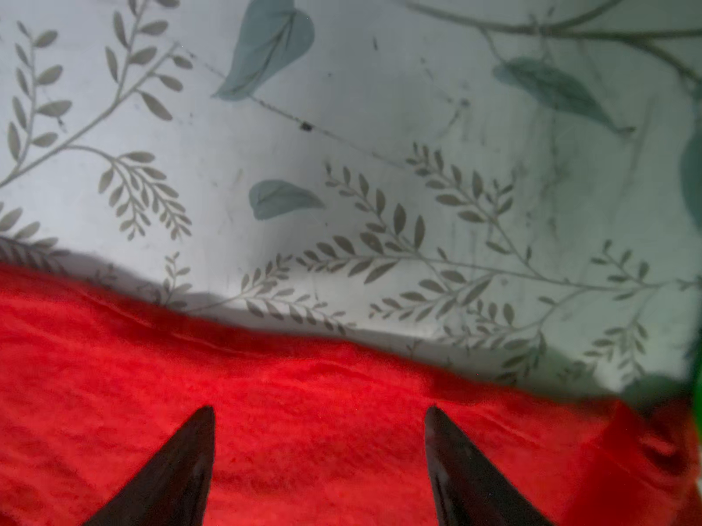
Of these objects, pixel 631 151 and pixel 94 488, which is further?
pixel 94 488

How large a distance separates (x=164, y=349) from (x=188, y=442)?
3.5 cm

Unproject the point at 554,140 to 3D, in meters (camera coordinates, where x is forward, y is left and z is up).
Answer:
(0.091, -0.057, 0.033)

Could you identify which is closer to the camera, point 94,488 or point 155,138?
point 155,138

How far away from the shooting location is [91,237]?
0.294 feet

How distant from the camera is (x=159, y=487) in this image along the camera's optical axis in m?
0.061

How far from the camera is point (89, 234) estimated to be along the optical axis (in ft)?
0.293

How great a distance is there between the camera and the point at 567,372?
114mm

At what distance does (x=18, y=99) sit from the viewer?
77 mm

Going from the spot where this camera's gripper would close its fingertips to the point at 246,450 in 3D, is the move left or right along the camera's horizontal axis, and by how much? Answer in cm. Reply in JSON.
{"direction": "left", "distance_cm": 3.1}

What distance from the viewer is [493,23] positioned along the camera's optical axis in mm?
81

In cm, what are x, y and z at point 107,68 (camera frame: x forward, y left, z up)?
(7.6, 7.0, 5.2)

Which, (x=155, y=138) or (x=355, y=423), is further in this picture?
(x=355, y=423)

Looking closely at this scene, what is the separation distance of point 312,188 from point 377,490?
0.115m

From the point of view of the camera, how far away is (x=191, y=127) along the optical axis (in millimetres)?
82

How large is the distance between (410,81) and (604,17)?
1.98 inches

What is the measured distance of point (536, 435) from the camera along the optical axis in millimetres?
109

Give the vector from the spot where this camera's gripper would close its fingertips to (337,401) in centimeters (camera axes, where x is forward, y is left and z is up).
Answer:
(1.6, -0.5, 0.1)

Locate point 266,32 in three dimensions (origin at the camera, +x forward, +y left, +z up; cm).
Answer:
(7.7, 2.3, 5.9)

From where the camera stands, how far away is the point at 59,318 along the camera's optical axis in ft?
0.293

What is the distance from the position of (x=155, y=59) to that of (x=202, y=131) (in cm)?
2.1

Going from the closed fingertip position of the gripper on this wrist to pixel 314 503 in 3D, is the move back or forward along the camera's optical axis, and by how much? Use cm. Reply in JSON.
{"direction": "forward", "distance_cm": 3.0}

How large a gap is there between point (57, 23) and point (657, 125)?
0.555ft

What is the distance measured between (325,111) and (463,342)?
0.084m

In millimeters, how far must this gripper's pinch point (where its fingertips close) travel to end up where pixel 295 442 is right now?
29
